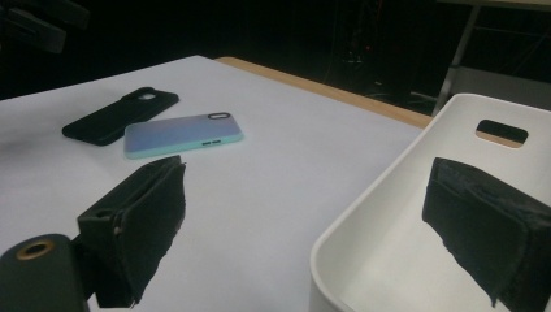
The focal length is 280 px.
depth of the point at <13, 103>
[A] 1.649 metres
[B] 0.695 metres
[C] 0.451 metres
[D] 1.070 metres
[C]
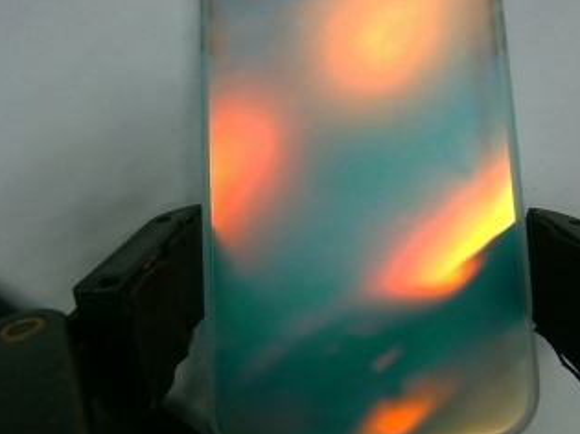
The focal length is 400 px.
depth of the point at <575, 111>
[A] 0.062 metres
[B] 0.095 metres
[B]
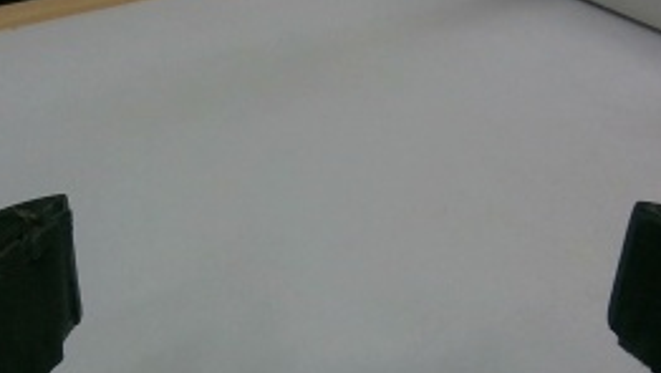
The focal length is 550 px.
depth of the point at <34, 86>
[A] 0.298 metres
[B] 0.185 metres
[A]
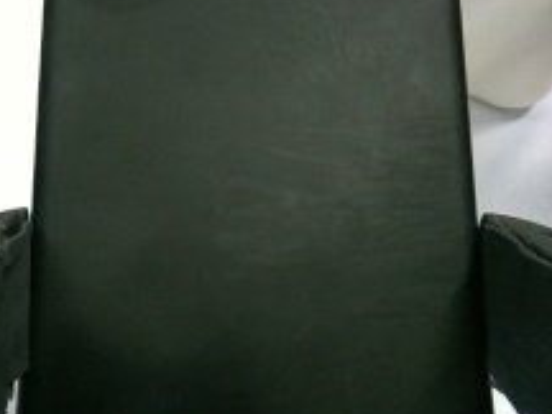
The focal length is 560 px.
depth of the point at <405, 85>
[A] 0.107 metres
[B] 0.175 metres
[A]
